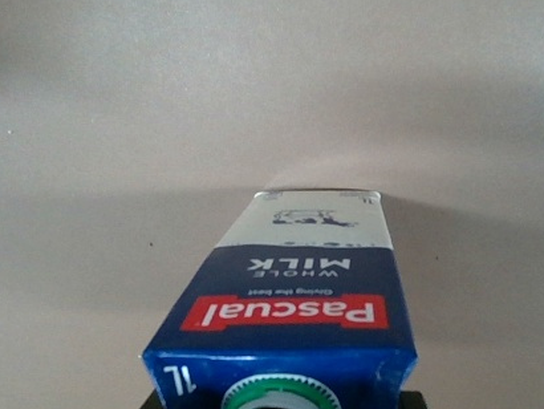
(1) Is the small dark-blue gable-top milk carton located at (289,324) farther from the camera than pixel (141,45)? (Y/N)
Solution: N
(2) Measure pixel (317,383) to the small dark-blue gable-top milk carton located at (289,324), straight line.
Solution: about 1.8 centimeters
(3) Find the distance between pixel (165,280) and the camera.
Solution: about 32.8 centimeters
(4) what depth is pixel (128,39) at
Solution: about 29.5 centimeters
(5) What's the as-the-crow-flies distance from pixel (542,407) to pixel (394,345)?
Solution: about 26.4 centimeters
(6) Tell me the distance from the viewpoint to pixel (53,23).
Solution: about 29.9 centimeters
